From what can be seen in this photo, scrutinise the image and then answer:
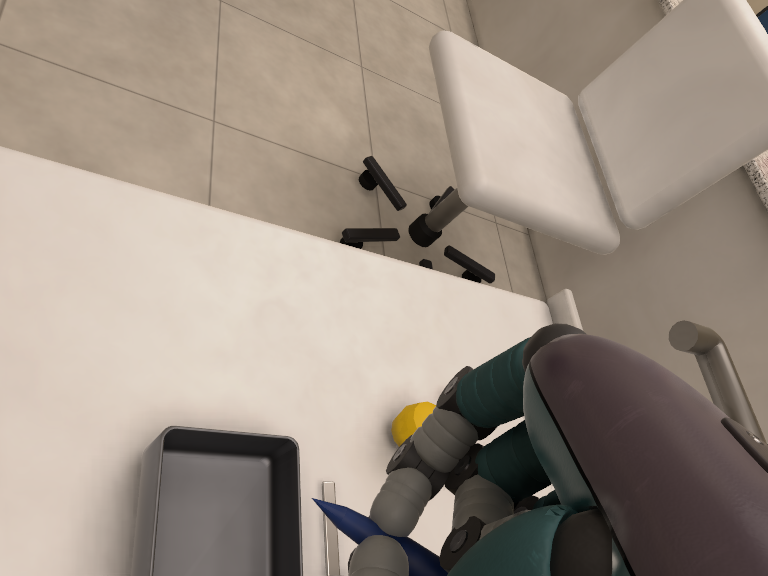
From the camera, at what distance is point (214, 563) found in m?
0.46

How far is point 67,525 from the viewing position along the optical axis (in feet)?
1.40

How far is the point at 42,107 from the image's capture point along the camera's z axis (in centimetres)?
159.8

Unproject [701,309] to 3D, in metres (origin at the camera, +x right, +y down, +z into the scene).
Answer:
(0.990, 0.067, 1.920)

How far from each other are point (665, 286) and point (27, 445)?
2.00 metres

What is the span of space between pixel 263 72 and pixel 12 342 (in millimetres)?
1885

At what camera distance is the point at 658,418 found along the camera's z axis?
9.9 cm

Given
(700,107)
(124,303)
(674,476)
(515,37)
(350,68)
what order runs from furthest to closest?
(515,37), (350,68), (700,107), (124,303), (674,476)

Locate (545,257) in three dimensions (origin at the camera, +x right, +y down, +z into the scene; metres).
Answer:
(0.661, -0.125, 2.519)

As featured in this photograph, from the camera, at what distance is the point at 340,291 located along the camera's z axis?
26.55 inches

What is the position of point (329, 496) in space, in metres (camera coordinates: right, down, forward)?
(-0.048, 0.185, 0.545)

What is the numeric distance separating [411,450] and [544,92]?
1.93 m

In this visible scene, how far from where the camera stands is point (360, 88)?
2.46 meters

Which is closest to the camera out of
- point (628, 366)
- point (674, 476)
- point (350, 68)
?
point (674, 476)

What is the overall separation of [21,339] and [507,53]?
9.675ft

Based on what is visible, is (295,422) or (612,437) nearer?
(612,437)

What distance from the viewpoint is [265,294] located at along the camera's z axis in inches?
24.24

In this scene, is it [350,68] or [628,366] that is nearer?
[628,366]

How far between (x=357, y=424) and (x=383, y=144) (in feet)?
6.19

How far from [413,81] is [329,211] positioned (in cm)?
100.5

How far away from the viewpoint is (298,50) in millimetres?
2343

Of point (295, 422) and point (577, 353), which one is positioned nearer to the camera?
point (577, 353)

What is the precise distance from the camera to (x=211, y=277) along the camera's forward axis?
1.934ft
